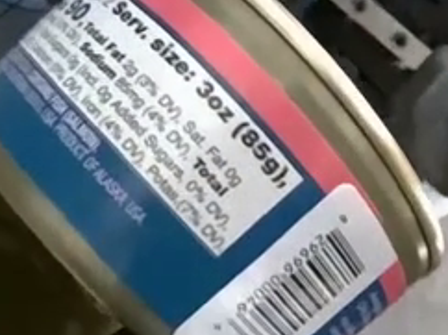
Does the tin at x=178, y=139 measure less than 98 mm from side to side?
Yes.
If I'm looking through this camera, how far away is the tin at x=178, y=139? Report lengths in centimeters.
Looks like 8.3 cm.
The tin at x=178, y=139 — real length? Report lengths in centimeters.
Roughly 7.1 cm.
